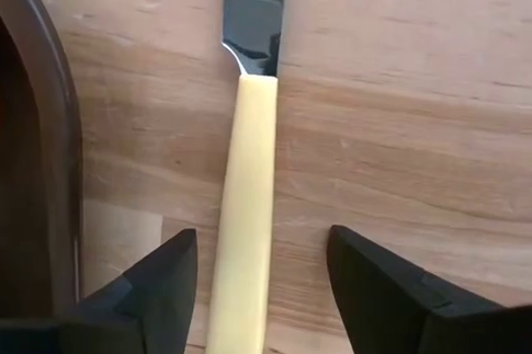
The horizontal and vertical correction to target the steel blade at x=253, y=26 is 0.5 centimeters to the left and 6.1 centimeters up.
